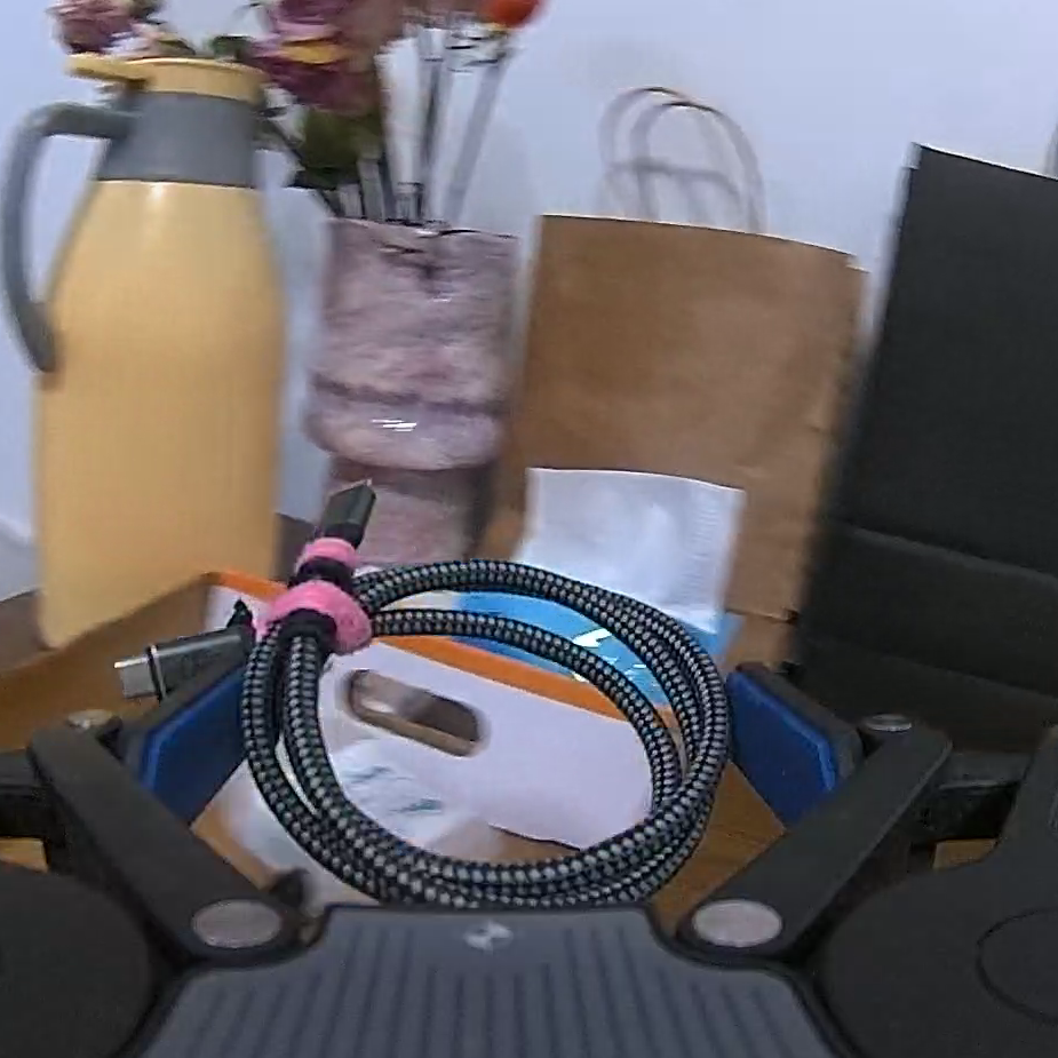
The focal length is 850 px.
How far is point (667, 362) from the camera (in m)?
0.500
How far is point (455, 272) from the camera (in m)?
0.502
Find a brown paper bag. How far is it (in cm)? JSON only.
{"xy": [694, 352], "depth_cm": 49.2}
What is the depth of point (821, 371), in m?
0.465
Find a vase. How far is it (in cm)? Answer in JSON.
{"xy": [408, 373], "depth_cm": 51.0}
